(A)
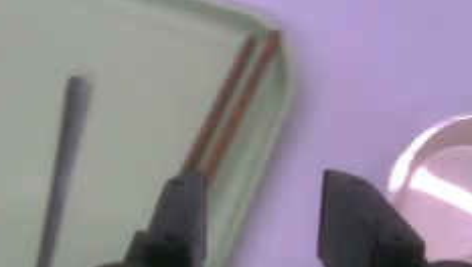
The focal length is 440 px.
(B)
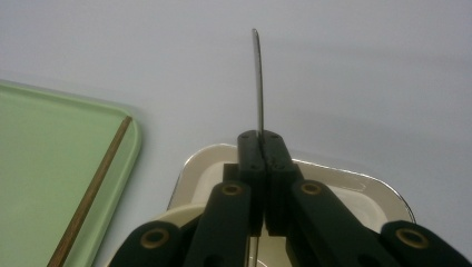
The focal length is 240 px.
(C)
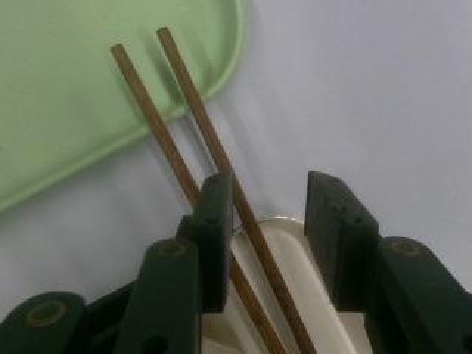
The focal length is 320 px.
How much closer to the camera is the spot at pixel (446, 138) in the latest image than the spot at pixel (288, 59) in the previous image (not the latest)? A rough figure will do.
48 millimeters

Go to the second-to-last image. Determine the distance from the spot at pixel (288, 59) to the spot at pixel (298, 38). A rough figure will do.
23 millimeters

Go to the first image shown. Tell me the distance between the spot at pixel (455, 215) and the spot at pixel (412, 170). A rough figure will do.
23 millimeters

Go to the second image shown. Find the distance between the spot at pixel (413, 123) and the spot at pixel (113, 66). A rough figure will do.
272 millimeters

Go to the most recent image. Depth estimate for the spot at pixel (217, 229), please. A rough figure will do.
72 millimeters

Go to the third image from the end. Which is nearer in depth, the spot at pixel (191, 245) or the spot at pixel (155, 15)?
The spot at pixel (191, 245)

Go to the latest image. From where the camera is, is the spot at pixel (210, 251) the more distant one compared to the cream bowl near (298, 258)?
No

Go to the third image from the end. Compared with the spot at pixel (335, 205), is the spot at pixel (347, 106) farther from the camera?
Yes

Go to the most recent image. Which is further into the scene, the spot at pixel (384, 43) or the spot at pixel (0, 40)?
The spot at pixel (384, 43)

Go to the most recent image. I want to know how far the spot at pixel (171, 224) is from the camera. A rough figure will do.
138 millimeters

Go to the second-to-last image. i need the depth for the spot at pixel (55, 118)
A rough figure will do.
242 millimeters

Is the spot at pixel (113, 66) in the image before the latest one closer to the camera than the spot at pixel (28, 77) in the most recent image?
No

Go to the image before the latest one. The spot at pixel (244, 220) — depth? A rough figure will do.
57 millimeters

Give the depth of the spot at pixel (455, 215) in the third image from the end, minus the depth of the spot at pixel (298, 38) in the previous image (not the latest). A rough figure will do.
-40 millimeters

